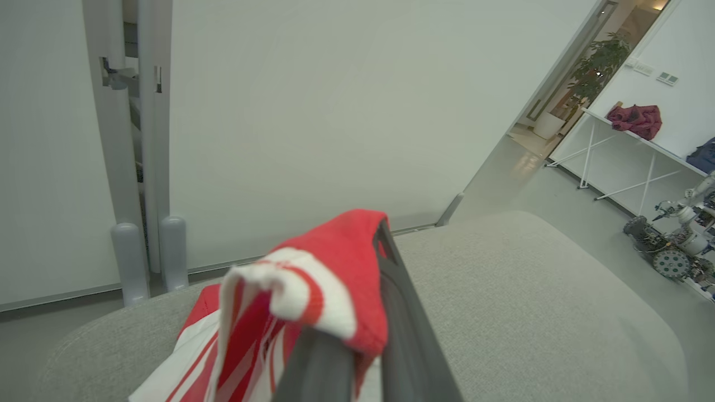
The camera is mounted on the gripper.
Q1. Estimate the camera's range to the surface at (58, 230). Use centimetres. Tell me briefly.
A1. In this image, the depth of the surface at (58, 230) is roughly 43.1 cm.

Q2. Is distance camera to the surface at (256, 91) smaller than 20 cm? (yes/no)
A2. No.

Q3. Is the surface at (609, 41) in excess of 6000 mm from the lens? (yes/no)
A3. No.

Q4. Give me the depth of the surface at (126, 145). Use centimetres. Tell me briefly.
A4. The depth of the surface at (126, 145) is 40.9 cm.

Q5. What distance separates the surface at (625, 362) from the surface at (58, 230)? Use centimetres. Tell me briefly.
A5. The distance from the surface at (625, 362) to the surface at (58, 230) is 97.3 cm.

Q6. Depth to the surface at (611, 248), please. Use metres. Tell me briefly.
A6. The estimated depth of the surface at (611, 248) from the camera is 2.054 m.

